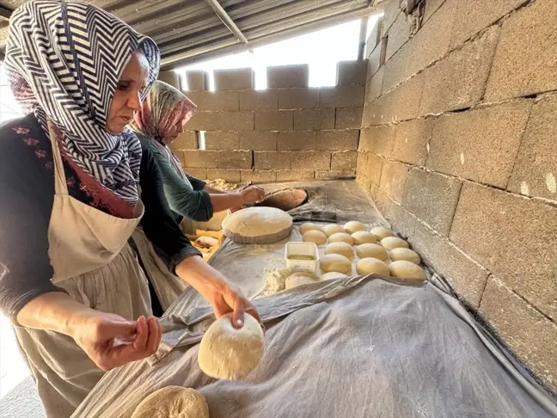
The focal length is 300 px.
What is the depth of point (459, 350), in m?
0.72
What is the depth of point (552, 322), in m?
0.67
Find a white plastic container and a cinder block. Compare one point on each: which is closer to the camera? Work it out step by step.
White plastic container: at (302, 252), depth: about 121.7 cm
Cinder block: at (479, 142), depth: about 89.2 cm
Compare the depths: 89.2 < 121.7
Closer: cinder block
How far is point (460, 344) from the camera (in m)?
0.73
